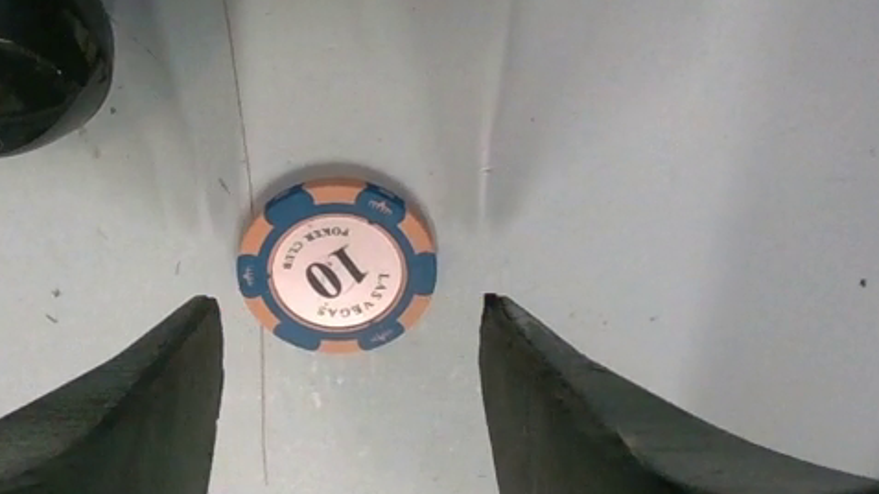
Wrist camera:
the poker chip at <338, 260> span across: 4.0 cm
